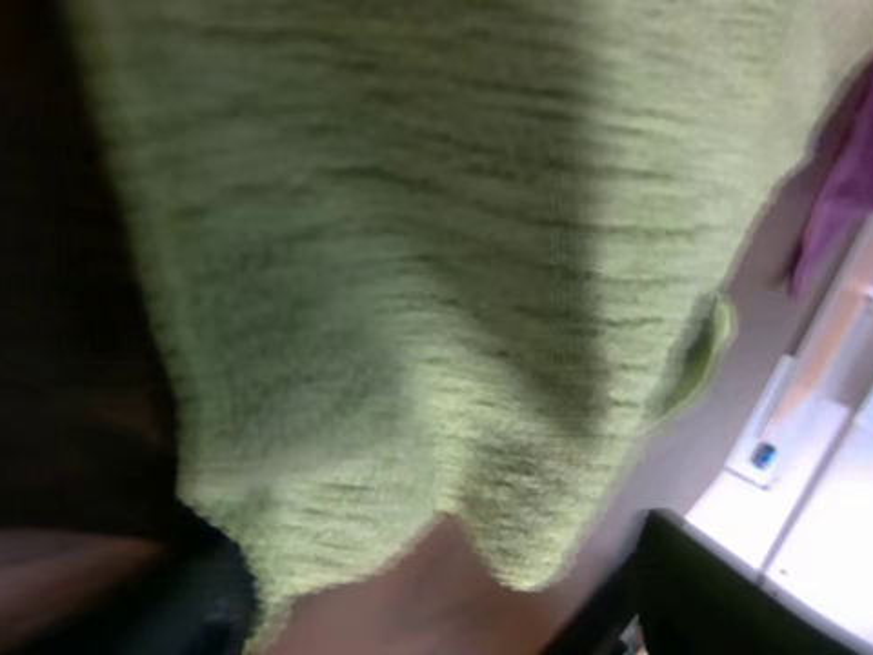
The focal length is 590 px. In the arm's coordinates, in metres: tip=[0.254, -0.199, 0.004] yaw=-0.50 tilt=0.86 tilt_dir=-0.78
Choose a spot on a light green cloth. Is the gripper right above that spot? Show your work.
Light green cloth: at (446, 182)
Spot straight below the gripper: (376, 493)
Error right in the image ≈ 0.017 m
Error up in the image ≈ 0.052 m
Image right, in the arm's axes = (cos(yaw), sin(yaw)) = (cos(-0.50), sin(-0.50)) = (0.878, -0.479)
Image up, in the arm's axes = (-sin(yaw), cos(yaw)) = (0.479, 0.878)
Move = error right × image right + error up × image up = 0.017 × (0.878, -0.479) + 0.052 × (0.479, 0.878) = (0.040, 0.038) m
New position = tip + move = (0.254, -0.199) + (0.040, 0.038) = (0.294, -0.161) m
Length of the move = √(0.040² + 0.038²) = 0.055 m
Lined up (within 0.02 m)? 0.055 ≥ 0.02, so no
